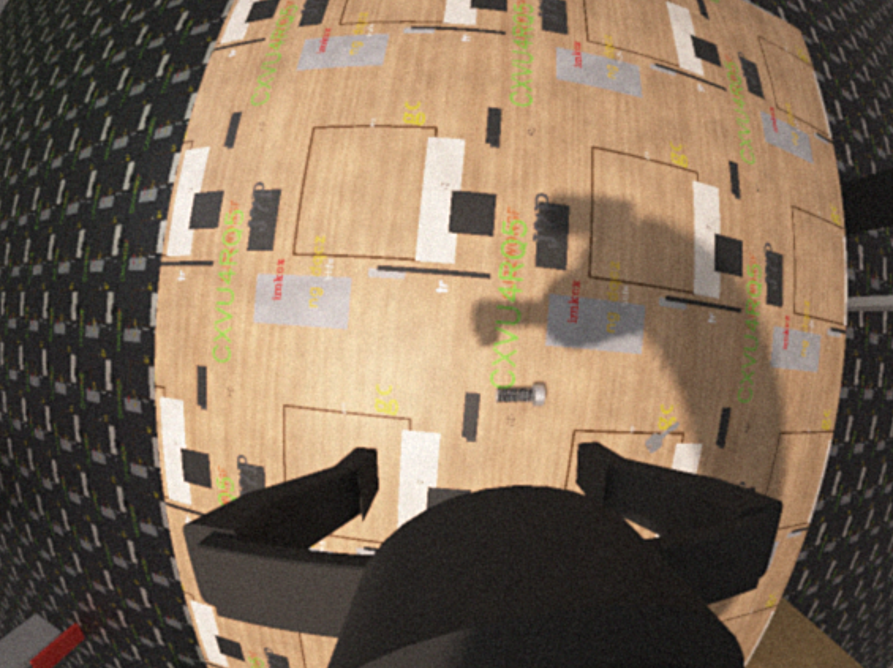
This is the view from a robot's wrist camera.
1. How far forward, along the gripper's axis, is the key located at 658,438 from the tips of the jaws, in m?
0.282 m
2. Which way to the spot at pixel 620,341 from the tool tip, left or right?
Right
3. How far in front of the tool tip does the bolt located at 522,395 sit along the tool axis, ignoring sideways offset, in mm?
266 mm
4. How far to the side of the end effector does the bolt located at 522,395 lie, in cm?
Right: 6.4 cm
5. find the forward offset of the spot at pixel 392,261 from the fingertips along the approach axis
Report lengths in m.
0.280 m
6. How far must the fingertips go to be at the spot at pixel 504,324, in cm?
29.3 cm
